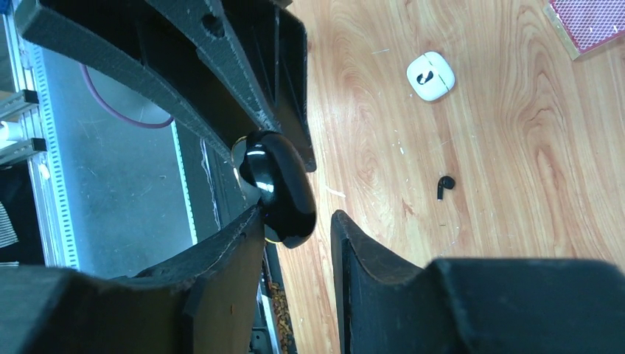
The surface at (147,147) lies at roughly 58.3 cm from the camera.
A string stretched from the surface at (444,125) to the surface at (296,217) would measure 32.1 cm.
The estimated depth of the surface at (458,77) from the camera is 37.7 cm.
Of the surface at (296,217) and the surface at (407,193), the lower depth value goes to the surface at (296,217).
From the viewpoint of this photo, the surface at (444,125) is 38.6 cm away.
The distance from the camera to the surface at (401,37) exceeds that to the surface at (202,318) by 33.4 cm.
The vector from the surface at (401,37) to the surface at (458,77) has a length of 8.8 cm.
